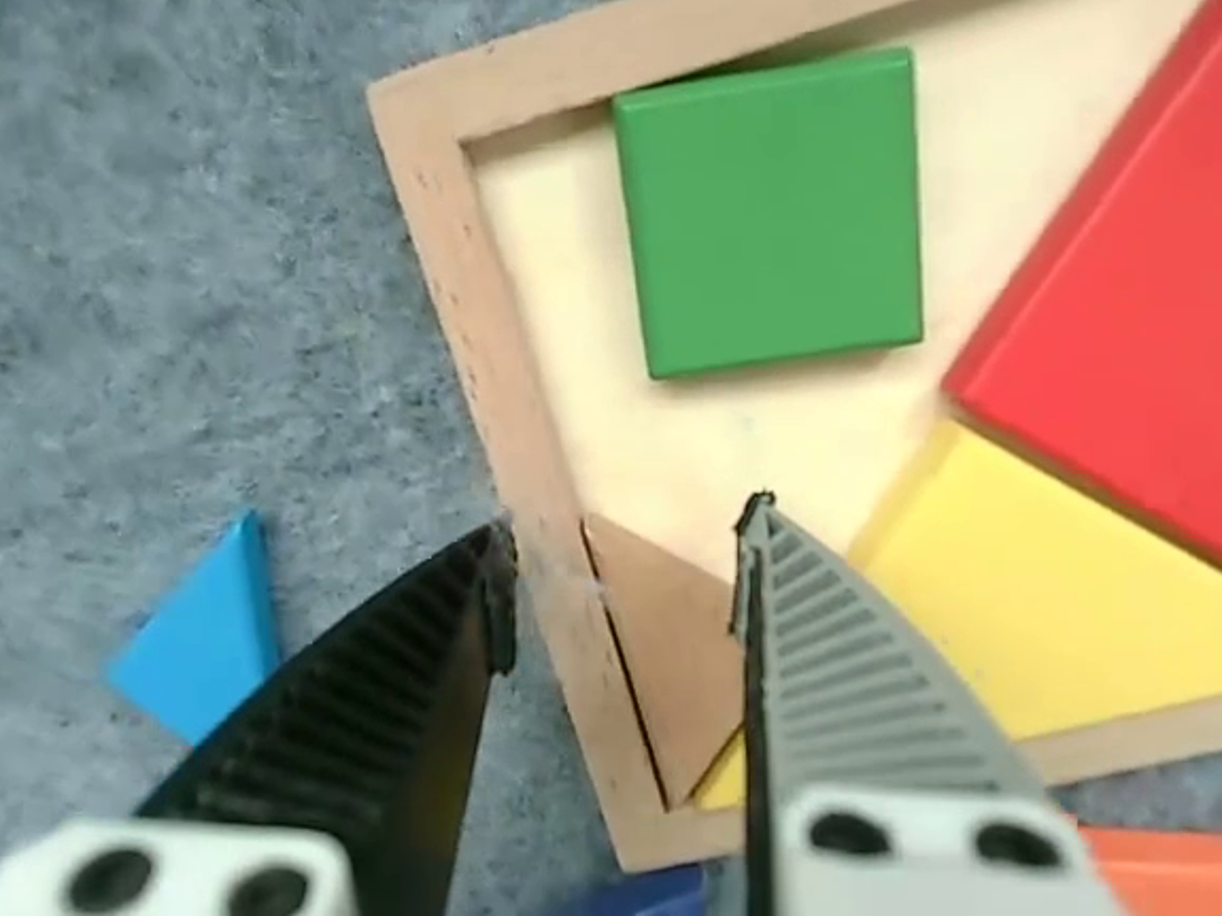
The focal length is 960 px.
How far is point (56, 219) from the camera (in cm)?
13.1
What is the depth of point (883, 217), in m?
0.116
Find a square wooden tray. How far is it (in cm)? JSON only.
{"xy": [436, 247], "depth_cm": 12.2}
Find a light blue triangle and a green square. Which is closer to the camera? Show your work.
Light blue triangle: pixel (209, 630), depth ≈ 14.0 cm
Green square: pixel (770, 213), depth ≈ 11.7 cm
Comparison: 11.7 < 14.0
Closer to the camera: green square
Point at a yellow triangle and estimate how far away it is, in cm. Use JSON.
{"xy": [1057, 600], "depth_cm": 13.2}
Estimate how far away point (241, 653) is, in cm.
14.1
